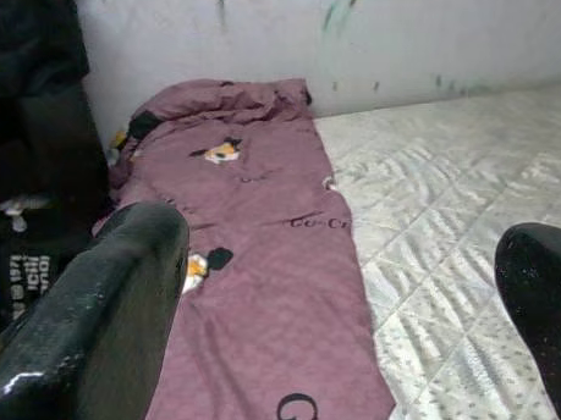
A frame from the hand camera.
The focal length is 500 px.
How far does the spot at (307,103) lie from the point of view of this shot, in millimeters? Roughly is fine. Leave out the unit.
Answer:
1291
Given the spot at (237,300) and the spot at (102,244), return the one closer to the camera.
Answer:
spot at (102,244)
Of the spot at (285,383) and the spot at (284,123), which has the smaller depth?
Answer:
spot at (285,383)
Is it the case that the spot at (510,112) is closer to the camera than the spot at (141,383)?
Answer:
No
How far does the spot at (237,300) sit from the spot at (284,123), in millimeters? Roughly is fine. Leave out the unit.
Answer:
670
